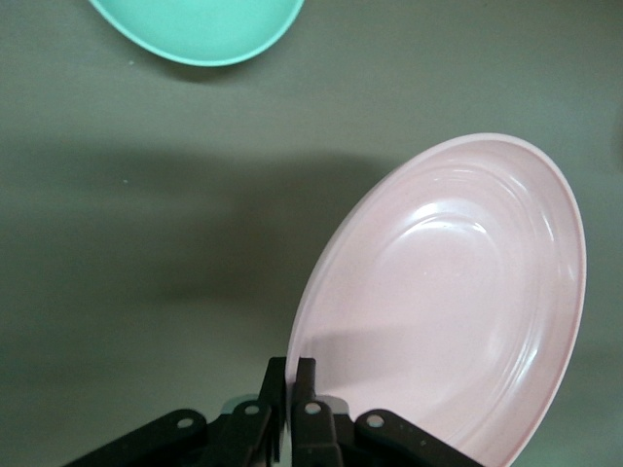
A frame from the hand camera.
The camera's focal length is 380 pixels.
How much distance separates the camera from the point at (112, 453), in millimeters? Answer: From where the picture was taken, the point at (112, 453) is about 96 millimeters away.
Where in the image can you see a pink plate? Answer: (457, 301)
